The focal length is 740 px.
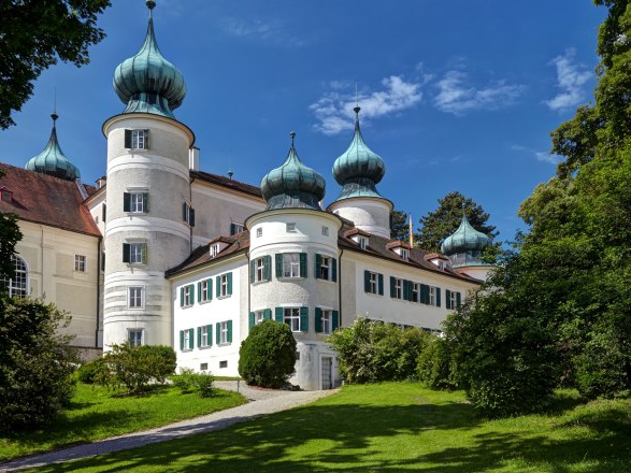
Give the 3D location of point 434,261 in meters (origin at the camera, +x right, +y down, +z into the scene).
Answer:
(7.53, 1.59, 46.78)

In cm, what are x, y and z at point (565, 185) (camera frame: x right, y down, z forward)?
(991, -202, 2933)

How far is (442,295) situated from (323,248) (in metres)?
12.5

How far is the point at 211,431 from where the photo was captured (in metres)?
18.9

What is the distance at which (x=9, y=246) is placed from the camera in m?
14.3

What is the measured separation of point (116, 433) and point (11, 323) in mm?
6095

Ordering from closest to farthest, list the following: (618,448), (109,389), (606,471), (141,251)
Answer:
(606,471) → (618,448) → (109,389) → (141,251)

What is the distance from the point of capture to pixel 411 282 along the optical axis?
42145mm

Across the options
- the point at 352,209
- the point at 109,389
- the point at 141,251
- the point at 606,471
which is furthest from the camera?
the point at 352,209

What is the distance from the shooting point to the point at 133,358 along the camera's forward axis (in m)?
26.5

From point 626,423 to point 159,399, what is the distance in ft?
50.3

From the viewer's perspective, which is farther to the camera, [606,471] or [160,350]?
[160,350]

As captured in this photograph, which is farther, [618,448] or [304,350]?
[304,350]

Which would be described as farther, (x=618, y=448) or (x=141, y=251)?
(x=141, y=251)

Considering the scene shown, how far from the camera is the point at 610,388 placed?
14.2 metres

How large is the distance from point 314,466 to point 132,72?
111 feet

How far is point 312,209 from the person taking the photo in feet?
115

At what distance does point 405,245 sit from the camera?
43.1 metres

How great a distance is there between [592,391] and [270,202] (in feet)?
74.7

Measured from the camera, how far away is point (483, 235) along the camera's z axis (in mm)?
52731

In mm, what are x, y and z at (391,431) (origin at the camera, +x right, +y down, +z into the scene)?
(1758, 4495, 17069)

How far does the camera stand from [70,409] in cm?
2397

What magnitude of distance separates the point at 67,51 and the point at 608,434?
594 inches
